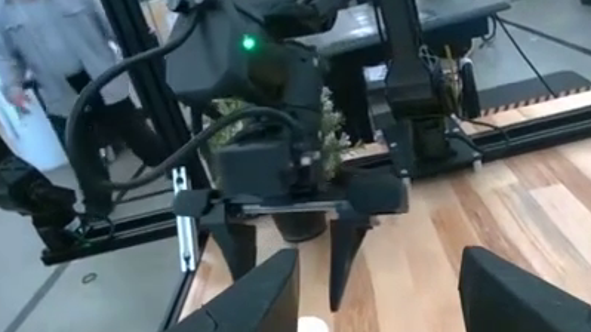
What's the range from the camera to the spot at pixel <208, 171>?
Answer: 732 millimeters
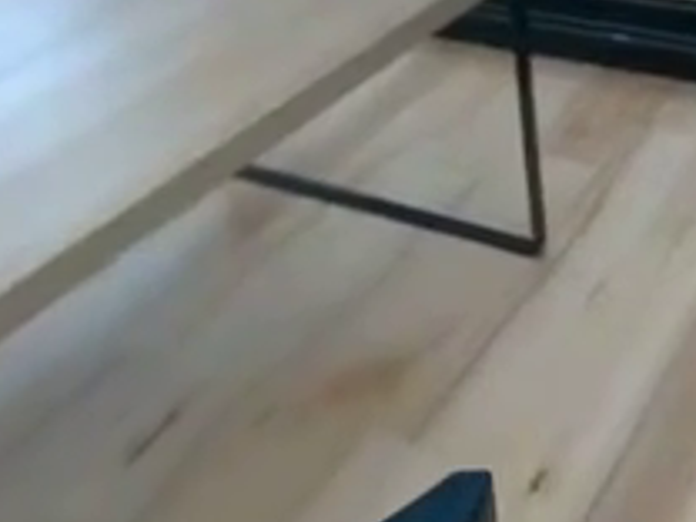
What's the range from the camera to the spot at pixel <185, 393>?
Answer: 482 millimeters
